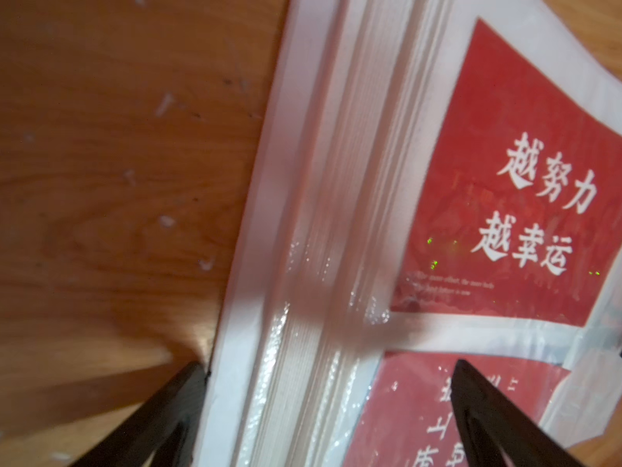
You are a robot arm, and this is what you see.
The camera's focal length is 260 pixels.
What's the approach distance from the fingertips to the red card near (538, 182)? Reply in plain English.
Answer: About 4.5 cm.
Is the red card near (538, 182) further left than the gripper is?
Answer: no
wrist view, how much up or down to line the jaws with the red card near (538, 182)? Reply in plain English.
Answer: 5.4 cm up in the wrist view.
